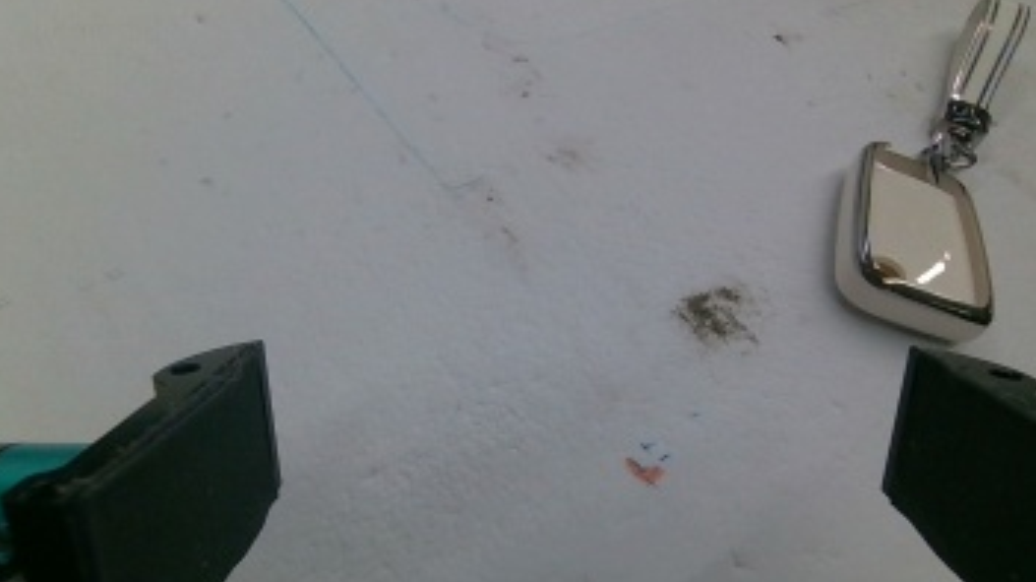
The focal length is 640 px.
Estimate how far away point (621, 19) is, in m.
0.27
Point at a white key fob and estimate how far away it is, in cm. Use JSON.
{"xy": [910, 261], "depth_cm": 18.0}
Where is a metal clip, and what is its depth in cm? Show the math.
Location: (993, 33)
Opposite edges: (950, 77), (994, 93)
Size in pixels = √((994 - 950)² + (93 - 77)²) = 47 px
Actual size ≈ 1.7 cm
Depth = focal length × actual size / size in pixels = 640 × 1.7 / 47 = 23.1 cm
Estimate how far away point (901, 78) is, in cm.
26.0
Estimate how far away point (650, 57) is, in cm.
25.2
